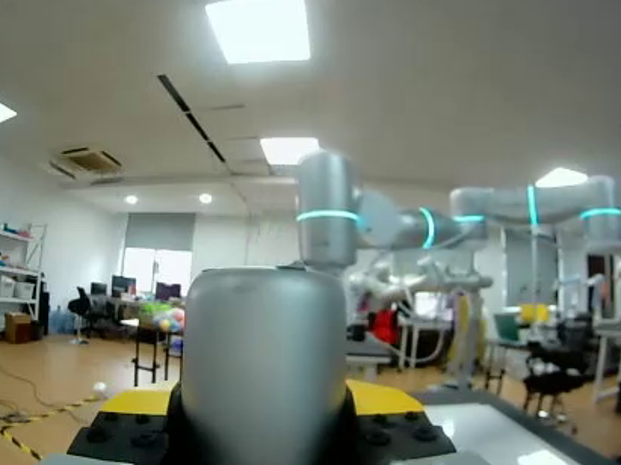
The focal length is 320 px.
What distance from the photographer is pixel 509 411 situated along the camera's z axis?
1.889 feet

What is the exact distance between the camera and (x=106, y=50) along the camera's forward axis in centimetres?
171.4

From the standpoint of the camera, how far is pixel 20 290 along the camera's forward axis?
302.4 cm

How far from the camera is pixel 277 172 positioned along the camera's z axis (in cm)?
419.3

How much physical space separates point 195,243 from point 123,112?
3.383 metres

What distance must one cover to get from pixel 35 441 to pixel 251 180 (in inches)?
150.51

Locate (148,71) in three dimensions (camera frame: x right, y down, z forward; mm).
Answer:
(-1222, -1297, 2058)

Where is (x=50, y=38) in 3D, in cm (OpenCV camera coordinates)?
(-178.6, -146.1, 140.1)

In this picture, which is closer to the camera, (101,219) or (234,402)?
(234,402)

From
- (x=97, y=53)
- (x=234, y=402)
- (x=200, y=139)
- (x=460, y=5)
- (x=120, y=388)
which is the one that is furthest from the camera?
(x=200, y=139)

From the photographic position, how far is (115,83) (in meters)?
2.124

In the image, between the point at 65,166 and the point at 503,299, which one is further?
the point at 503,299

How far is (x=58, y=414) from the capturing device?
4.716 feet

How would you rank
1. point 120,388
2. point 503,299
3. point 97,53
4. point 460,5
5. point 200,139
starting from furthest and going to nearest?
point 503,299 → point 200,139 → point 120,388 → point 97,53 → point 460,5

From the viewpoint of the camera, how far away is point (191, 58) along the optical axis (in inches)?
78.47

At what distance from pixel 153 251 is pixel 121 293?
3.490 ft

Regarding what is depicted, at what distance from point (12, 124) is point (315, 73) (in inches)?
131.88

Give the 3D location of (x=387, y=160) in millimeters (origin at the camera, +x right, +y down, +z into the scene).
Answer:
(937, -858, 3715)

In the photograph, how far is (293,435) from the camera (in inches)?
2.81

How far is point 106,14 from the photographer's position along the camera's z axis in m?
1.390

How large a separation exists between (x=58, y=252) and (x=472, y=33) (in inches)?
241.14

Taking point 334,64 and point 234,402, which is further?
point 334,64

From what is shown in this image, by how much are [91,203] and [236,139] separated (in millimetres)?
3769
